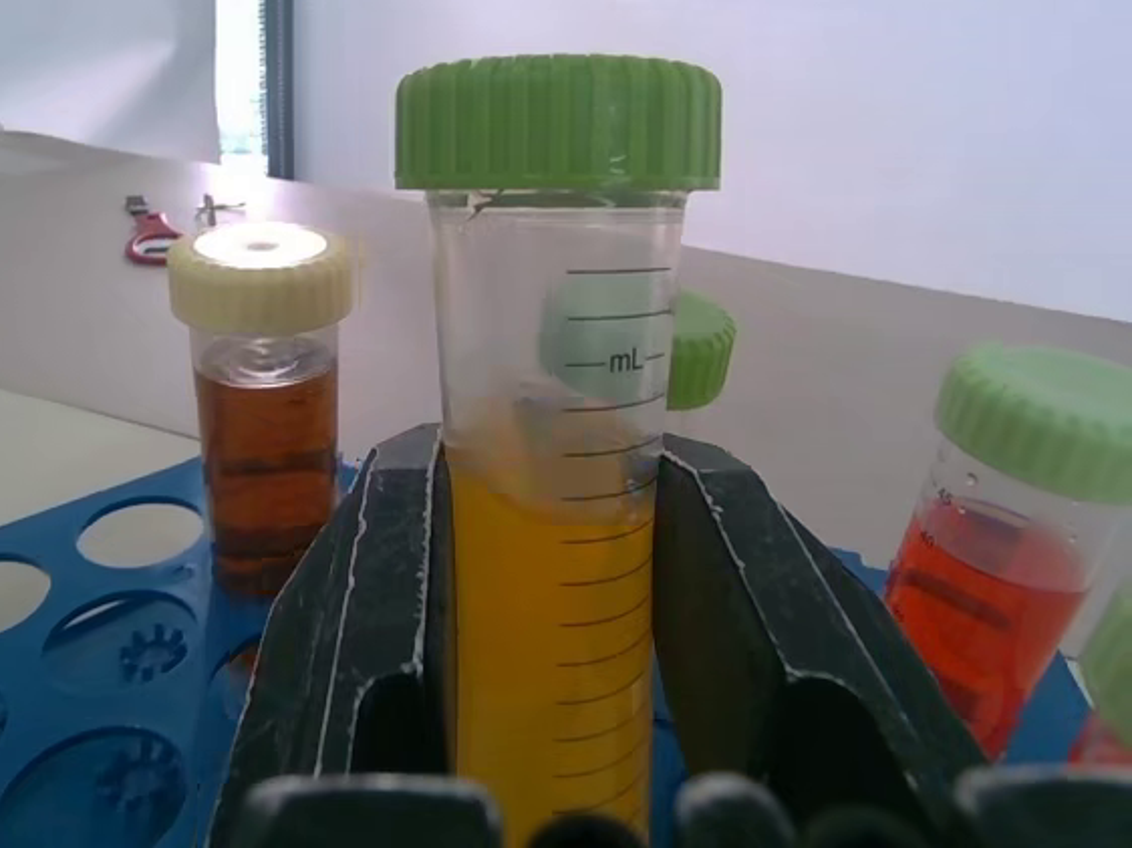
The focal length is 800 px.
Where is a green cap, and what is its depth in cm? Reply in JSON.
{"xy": [512, 121], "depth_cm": 7.0}
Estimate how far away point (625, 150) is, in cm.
7.0
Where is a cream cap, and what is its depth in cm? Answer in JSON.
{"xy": [270, 278], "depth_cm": 14.4}
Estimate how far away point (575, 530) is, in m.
0.080
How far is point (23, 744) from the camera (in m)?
0.133
